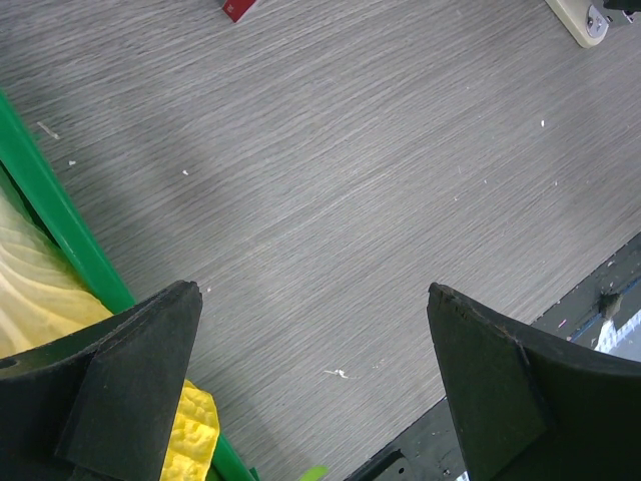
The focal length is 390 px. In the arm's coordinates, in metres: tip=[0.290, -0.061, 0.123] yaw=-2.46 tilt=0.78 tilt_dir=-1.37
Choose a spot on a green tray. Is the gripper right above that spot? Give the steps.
Green tray: pixel (52, 209)
Going straight down, the gripper lands at: (240, 238)
Error right in the image ≈ -0.088 m
Error up in the image ≈ 0.030 m
Image right, in the arm's axes = (cos(yaw), sin(yaw)) = (cos(-2.46), sin(-2.46)) = (-0.777, -0.630)
Image up, in the arm's axes = (-sin(yaw), cos(yaw)) = (0.630, -0.777)
Move = error right × image right + error up × image up = -0.088 × (-0.777, -0.630) + 0.030 × (0.630, -0.777) = (0.087, 0.032) m
Target = tip + move = (0.290, -0.061) + (0.087, 0.032) = (0.377, -0.029) m
Distance to move = √(0.087² + 0.032²) = 0.093 m
Lined up (within 0.02 m)? 0.093 ≥ 0.02, so no
